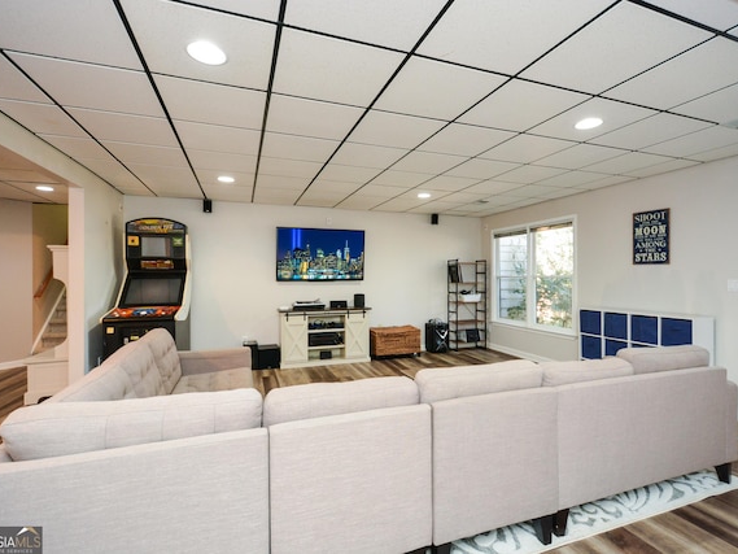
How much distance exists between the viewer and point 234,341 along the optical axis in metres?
5.55

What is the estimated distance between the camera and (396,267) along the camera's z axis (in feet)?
21.1

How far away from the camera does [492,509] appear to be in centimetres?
172

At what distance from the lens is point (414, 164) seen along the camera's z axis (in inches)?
144

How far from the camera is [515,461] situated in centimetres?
174

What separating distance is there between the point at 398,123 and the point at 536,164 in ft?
5.80

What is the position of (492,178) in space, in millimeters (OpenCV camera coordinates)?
(1442, -1152, 4171)

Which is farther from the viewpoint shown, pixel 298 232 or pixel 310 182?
pixel 298 232

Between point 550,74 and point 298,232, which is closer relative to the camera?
point 550,74

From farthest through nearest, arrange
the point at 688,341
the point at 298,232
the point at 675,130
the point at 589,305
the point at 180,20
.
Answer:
the point at 298,232 > the point at 589,305 > the point at 688,341 > the point at 675,130 > the point at 180,20

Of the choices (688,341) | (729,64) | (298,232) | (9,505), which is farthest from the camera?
(298,232)

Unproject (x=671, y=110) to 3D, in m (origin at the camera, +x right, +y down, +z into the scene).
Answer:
(2.09, -1.15, 2.44)

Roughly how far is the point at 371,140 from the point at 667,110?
2.11m

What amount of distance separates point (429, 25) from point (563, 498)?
2420mm

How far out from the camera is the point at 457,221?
6831mm

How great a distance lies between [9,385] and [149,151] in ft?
11.7

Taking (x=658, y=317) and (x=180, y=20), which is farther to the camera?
(x=658, y=317)

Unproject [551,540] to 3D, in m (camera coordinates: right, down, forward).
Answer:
(0.95, 1.36, 1.84)

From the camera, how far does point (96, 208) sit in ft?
13.5

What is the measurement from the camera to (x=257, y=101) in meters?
2.34

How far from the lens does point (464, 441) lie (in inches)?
65.7

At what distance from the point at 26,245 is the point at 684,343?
833 centimetres

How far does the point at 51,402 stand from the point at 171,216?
4.39m
